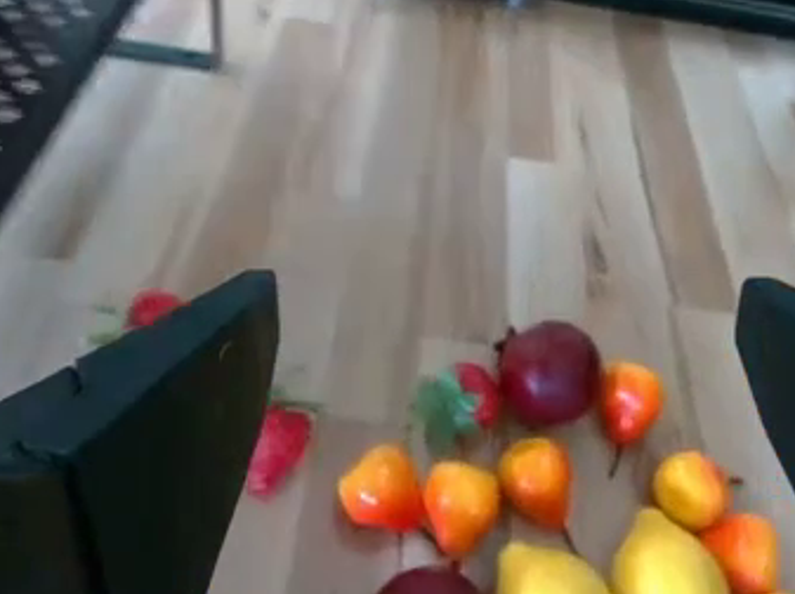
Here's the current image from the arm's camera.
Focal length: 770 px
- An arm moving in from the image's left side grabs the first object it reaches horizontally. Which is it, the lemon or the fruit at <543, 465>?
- the fruit
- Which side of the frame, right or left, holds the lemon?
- right
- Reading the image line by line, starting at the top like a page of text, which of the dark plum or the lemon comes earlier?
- the dark plum
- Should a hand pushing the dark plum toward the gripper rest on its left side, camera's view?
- no
